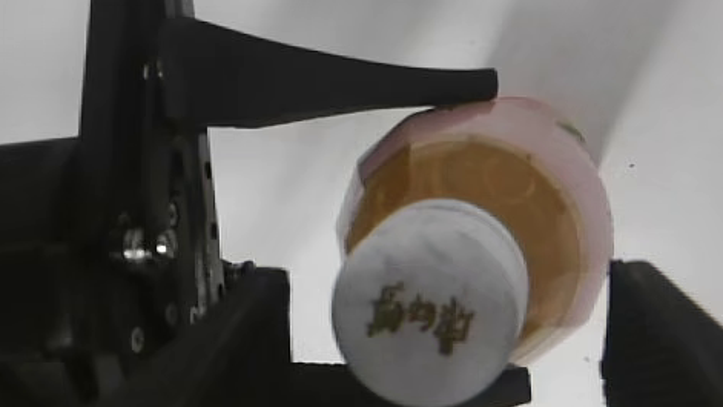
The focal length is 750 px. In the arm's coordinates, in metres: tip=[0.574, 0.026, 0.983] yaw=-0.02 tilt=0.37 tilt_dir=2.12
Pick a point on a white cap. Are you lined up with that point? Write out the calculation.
White cap: at (430, 294)
Where the gripper would land: (449, 320)
Error right in the image ≈ -0.002 m
Error up in the image ≈ 0.006 m
Image right, in the arm's axes = (cos(yaw), sin(yaw)) = (cos(-0.02), sin(-0.02)) = (1.000, -0.020)
Image up, in the arm's axes = (-sin(yaw), cos(yaw)) = (0.020, 1.000)
Move = error right × image right + error up × image up = -0.002 × (1.000, -0.020) + 0.006 × (0.020, 1.000) = (-0.002, 0.006) m
Target = tip + move = (0.574, 0.026) + (-0.002, 0.006) = (0.572, 0.032) m
Distance to move = √((-0.002)² + 0.006²) = 0.006 m
Lined up (within 0.02 m)? 0.006 < 0.02, so yes
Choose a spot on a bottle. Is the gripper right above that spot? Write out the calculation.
Bottle: at (475, 228)
Where the gripper would land: (449, 320)
Error right in the image ≈ 0.004 m
Error up in the image ≈ 0.015 m
Image right, in the arm's axes = (cos(yaw), sin(yaw)) = (cos(-0.02), sin(-0.02)) = (1.000, -0.020)
Image up, in the arm's axes = (-sin(yaw), cos(yaw)) = (0.020, 1.000)
Move = error right × image right + error up × image up = 0.004 × (1.000, -0.020) + 0.015 × (0.020, 1.000) = (0.004, 0.015) m
Target = tip + move = (0.574, 0.026) + (0.004, 0.015) = (0.578, 0.041) m
Distance to move = √(0.004² + 0.015²) = 0.016 m
Lined up (within 0.02 m)? 0.016 < 0.02, so yes
